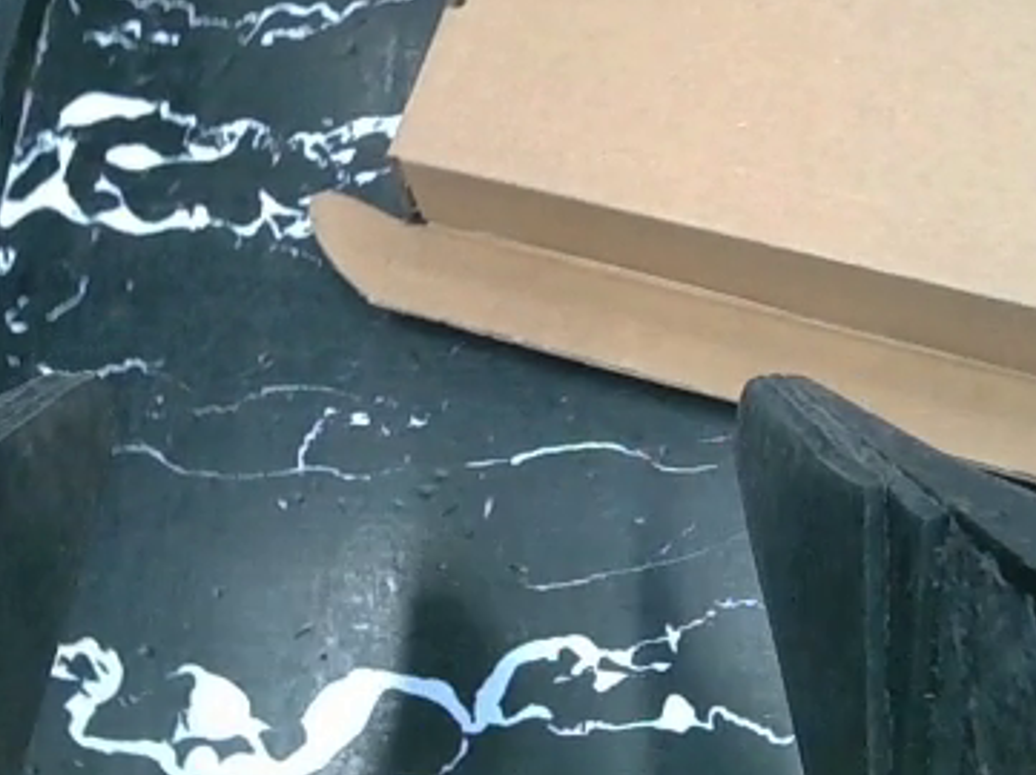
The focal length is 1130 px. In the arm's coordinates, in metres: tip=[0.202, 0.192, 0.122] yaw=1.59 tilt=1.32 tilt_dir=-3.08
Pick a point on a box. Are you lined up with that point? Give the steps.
Box: pixel (931, 64)
Where the gripper would land if it went straight down: (492, 558)
Error right in the image ≈ 0.099 m
Error up in the image ≈ 0.092 m
Image right, in the arm's axes = (cos(yaw), sin(yaw)) = (cos(1.59), sin(1.59)) = (-0.019, 1.000)
Image up, in the arm's axes = (-sin(yaw), cos(yaw)) = (-1.000, -0.019)
Move = error right · image right + error up · image up = 0.099 · (-0.019, 1.000) + 0.092 · (-1.000, -0.019) = (-0.094, 0.097) m
Target = tip + move = (0.202, 0.192) + (-0.094, 0.097) = (0.108, 0.289) m
Length of the move = √((-0.094)² + 0.097²) = 0.135 m
Lined up (within 0.02 m)? 0.135 ≥ 0.02, so no
